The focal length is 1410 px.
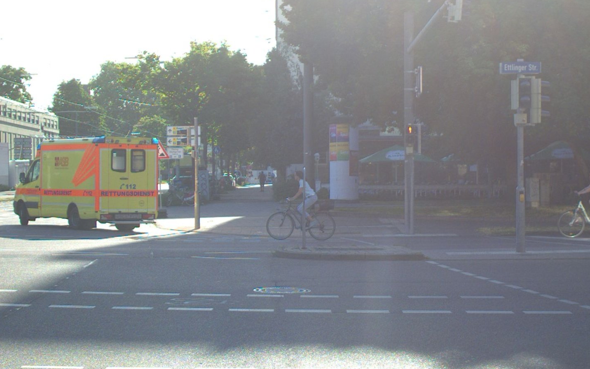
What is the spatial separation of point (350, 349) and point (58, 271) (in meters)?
9.53

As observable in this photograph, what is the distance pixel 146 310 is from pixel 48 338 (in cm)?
286

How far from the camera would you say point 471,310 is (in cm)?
1674

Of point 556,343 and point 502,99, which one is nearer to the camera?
point 556,343

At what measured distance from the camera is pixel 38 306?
16.3m

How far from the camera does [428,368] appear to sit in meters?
11.8

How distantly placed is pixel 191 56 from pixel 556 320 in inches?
2502

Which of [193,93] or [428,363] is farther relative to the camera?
[193,93]

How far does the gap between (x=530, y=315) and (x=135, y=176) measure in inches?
1028

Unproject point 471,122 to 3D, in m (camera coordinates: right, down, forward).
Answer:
(5.87, -2.06, 47.04)

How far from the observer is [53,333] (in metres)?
14.0

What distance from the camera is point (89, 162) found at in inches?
1655

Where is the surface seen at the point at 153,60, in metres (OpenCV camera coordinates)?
(-7.87, -6.87, 78.91)

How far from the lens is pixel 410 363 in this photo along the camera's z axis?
12080 mm

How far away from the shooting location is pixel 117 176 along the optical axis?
40876mm

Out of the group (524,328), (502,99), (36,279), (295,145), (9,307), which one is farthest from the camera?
(295,145)

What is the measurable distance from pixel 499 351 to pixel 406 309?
12.5ft

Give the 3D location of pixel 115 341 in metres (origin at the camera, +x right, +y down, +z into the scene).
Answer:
(-1.70, 1.48, 13.37)

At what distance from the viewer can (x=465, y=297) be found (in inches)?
721

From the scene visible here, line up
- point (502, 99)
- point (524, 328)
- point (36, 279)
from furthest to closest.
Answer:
point (502, 99) → point (36, 279) → point (524, 328)

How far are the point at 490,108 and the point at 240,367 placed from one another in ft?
111

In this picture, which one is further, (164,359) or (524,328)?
(524,328)

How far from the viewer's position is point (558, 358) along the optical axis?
495 inches
